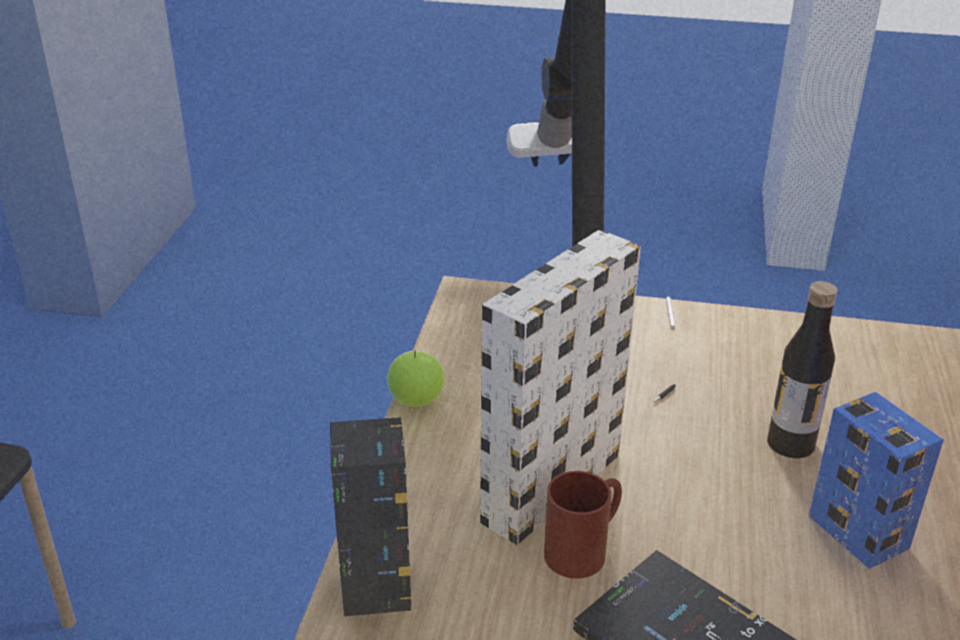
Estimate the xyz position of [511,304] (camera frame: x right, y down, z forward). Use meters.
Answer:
(0.032, -0.016, 1.105)

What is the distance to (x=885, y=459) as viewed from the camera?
3.768 ft

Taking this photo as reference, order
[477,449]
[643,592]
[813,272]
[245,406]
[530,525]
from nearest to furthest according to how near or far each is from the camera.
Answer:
[643,592]
[530,525]
[477,449]
[245,406]
[813,272]

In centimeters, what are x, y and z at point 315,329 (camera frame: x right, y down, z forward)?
(-48.2, 2.8, 323.1)

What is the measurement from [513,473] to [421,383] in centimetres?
26.1

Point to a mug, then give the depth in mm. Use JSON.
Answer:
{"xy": [579, 532], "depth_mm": 1164}

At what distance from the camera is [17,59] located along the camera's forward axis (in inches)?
112.13

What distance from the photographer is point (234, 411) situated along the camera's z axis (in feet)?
9.539

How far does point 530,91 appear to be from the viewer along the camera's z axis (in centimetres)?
477.3

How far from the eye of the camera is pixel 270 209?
385.2 cm

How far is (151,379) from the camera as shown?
9.915 ft

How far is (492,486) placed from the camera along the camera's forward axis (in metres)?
1.226

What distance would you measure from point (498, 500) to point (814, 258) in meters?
2.539

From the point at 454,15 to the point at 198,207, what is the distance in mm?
2269

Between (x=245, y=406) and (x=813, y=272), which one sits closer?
(x=245, y=406)

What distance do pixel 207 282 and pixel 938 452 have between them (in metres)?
2.657

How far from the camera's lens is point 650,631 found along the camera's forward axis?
1122 mm

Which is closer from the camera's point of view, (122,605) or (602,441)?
(602,441)
